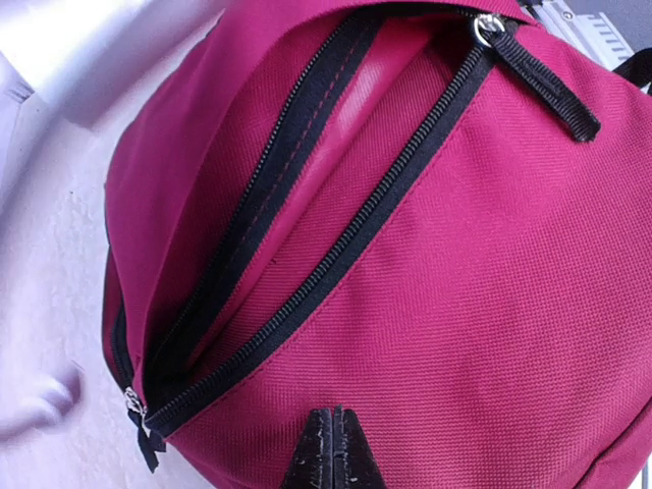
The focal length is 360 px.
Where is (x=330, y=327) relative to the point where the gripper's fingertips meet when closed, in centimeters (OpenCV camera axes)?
(0.0, -2.4, 2.0)

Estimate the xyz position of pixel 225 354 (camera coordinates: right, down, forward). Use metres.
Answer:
(-0.038, 0.041, 0.128)

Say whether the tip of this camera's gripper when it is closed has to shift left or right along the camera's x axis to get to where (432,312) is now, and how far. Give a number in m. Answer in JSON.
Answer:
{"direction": "right", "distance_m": 0.030}

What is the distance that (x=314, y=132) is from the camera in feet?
0.39

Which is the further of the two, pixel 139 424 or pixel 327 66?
pixel 139 424

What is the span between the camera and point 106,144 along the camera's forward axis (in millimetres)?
341

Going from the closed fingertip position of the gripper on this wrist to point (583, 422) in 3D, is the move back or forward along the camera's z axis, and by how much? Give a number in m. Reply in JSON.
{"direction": "back", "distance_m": 0.021}

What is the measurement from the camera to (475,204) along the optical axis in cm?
10.5

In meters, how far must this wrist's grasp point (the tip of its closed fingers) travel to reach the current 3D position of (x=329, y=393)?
0.01

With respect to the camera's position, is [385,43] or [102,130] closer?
[385,43]

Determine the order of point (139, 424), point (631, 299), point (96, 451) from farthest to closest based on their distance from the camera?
1. point (96, 451)
2. point (139, 424)
3. point (631, 299)

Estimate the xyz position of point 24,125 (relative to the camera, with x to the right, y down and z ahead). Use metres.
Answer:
(-0.504, -0.200, 0.429)

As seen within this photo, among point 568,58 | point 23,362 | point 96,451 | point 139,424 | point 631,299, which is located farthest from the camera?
point 23,362

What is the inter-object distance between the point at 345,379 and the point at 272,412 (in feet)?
0.10

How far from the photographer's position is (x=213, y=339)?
0.430 feet

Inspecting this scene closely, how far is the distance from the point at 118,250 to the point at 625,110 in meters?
0.24

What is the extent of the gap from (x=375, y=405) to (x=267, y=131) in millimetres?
98

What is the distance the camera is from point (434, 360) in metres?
0.10

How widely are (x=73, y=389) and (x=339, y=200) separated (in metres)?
0.34

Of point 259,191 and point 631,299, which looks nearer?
point 631,299

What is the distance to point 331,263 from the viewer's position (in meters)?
0.12

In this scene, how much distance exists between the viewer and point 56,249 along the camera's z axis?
32.7cm

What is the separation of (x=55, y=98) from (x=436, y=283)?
598 mm

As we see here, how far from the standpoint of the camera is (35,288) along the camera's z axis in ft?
1.06

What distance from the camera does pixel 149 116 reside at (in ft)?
0.66

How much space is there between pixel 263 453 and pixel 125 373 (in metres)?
0.10

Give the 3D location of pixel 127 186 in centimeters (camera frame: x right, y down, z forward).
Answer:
(-11.6, -3.4, 18.6)
